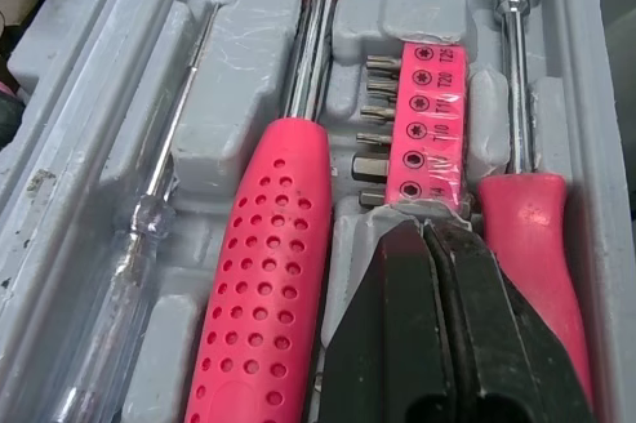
Determine the distance from the pink-handled driver seen at (528, 223) to the pink bit holder seen at (430, 123).
(A) 0.056 meters
(B) 0.020 meters
(C) 0.012 meters
(D) 0.034 meters

(D) 0.034 meters

Determine the physical width of the pink bit holder seen at (430, 123).

0.016 meters.

Checking: how far is the pink-handled hammer seen at (288, 265) from my camera right now?
(A) 0.057 meters
(B) 0.099 meters

(B) 0.099 meters

Distance of the pink bit holder seen at (430, 123) from the lens?
(A) 0.120 meters
(B) 0.023 meters
(C) 0.069 meters
(D) 0.040 meters

(A) 0.120 meters

